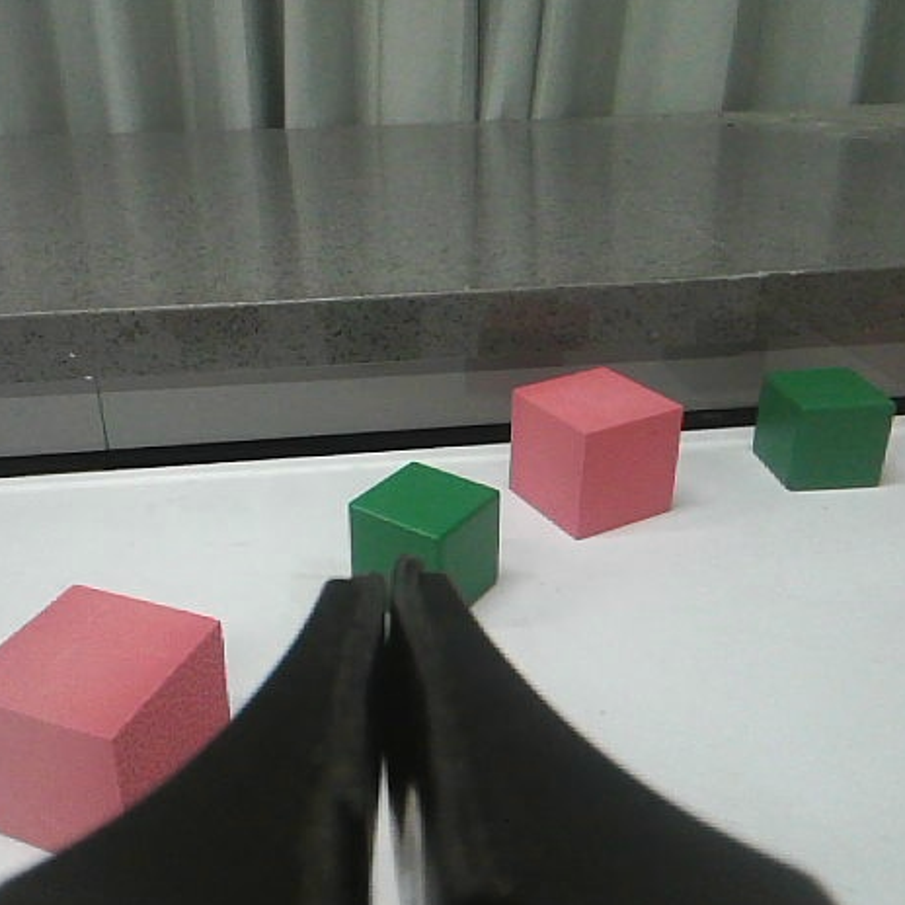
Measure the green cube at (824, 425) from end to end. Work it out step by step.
True size ~ 6.4 cm
Opposite edges: (824, 369), (824, 488)
Apparent size = 488 - 369 = 119 px
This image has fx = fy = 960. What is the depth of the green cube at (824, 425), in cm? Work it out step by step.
Depth = focal length * true size / apparent size = 960 * 6.4 / 119 = 51.6 cm
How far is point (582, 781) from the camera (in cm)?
6.8
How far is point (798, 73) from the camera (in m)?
1.029
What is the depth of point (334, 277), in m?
0.540
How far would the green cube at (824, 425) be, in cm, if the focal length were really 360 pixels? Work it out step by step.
Depth = focal length * true size / apparent size = 360 * 6.4 / 119 = 19.4 cm
